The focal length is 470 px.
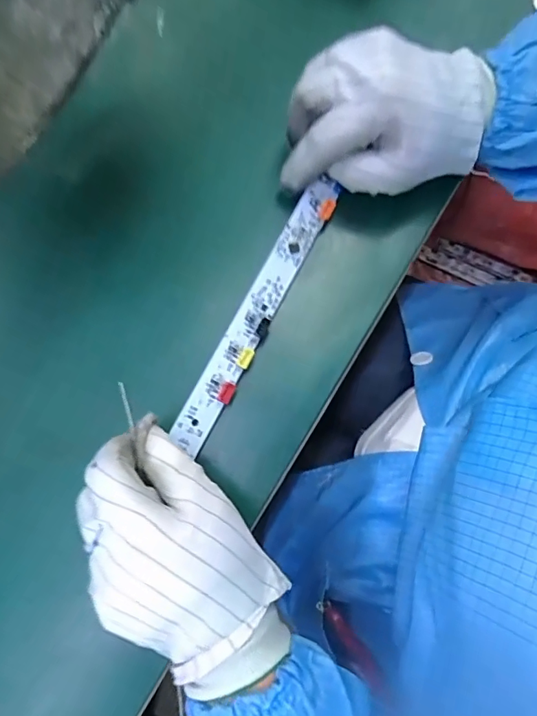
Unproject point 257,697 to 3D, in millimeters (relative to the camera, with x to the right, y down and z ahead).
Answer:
(-5, 160, 222)

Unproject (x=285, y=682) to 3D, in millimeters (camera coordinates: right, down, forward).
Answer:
(8, 160, 232)

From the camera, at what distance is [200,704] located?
23.3 cm

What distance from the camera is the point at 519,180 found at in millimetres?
328

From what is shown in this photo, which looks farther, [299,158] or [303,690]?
[299,158]

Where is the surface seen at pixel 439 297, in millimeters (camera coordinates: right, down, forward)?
(187, -66, 515)

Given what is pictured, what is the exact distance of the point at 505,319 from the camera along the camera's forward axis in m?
0.421

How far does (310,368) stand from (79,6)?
0.871ft

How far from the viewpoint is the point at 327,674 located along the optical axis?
9.82 inches

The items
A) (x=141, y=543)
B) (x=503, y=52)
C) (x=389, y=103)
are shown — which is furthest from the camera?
(x=503, y=52)

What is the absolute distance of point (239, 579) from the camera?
233mm

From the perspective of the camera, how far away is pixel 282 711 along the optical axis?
0.222 m

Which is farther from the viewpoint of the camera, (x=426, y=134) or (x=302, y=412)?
(x=302, y=412)

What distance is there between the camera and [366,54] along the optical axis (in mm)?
275

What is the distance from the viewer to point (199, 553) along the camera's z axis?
0.740 feet

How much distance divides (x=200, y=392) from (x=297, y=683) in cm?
16.3

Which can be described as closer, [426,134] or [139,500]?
[139,500]

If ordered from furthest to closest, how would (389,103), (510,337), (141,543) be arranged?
(510,337)
(389,103)
(141,543)

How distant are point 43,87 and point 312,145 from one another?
0.168 meters

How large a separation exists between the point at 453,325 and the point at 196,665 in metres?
0.361

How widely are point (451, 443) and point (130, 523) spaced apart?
0.192m

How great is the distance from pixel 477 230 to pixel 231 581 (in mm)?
1021

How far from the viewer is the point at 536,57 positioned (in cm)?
28.8
